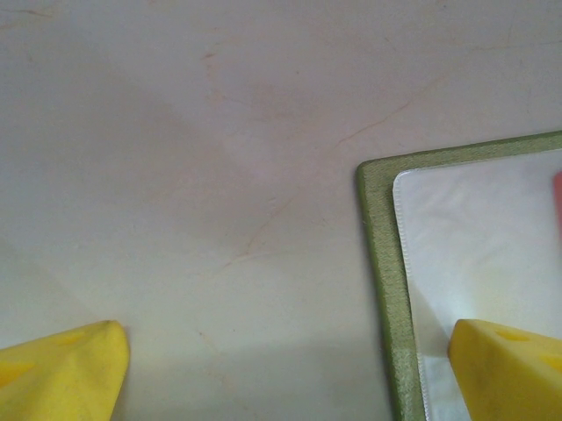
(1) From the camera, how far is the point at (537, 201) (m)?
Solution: It's 0.100m away.
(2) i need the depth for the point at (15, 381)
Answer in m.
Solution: It's about 0.062m away.
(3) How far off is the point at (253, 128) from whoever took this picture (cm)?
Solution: Around 9.9cm.
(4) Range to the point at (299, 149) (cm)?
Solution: Looks like 9.9cm.
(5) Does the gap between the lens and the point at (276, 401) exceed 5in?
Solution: no
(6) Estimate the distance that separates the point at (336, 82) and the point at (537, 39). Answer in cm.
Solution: Looks like 6.3cm.
